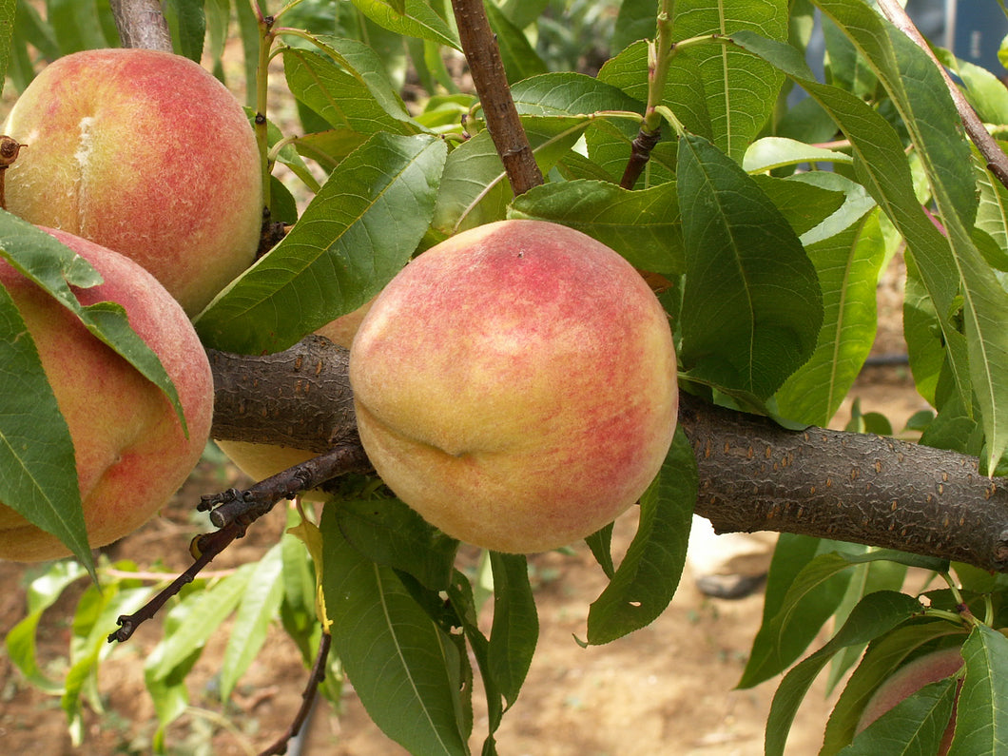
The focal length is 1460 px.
Estimate the camera's range to the peach seen at column 516, row 386. Give it in millimetres. Leave out the unit.
Answer:
316
Estimate the camera's range to the green leaf seen at column 884, row 187. Give it in millimetres. Leave out the unit.
Answer:
353
Estimate the camera's range to the small twig seen at column 281, row 486. Give it in millimetres. Leave out the unit.
Answer:
340
Estimate the camera's range to the spot at pixel column 33, row 420. Give it in millimetres. Leave out the unit.
Answer:
293
Estimate the camera's range to the spot at pixel column 519, row 599. Give it in millimetres. Leave out the unit.
Answer:
450
Estimate the camera's range to the spot at pixel column 232, row 151. Give it in millimetres. Leave out the unit.
Answer:
383
